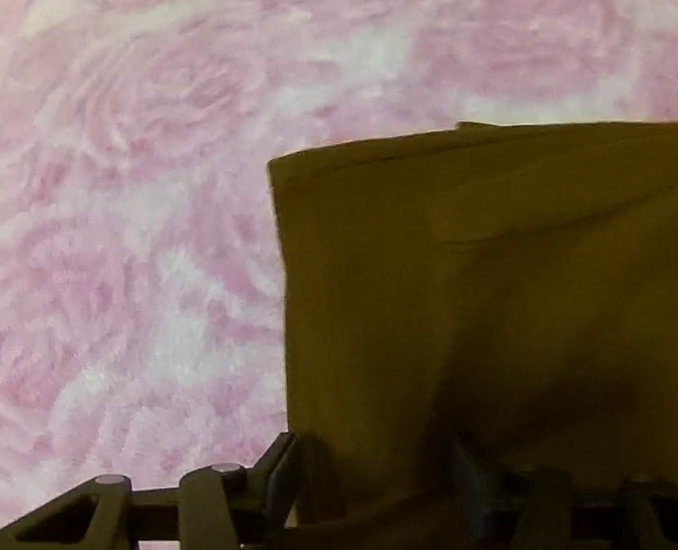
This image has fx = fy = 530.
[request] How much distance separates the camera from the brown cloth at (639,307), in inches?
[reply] 6.0 inches
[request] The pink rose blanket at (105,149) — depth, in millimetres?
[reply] 264 millimetres
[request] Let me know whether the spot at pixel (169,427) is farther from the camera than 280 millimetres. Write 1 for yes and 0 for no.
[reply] 0
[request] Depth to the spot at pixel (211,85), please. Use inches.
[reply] 10.6 inches
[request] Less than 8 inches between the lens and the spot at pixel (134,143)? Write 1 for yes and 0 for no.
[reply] 0
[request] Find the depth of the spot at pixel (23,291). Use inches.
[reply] 9.2 inches
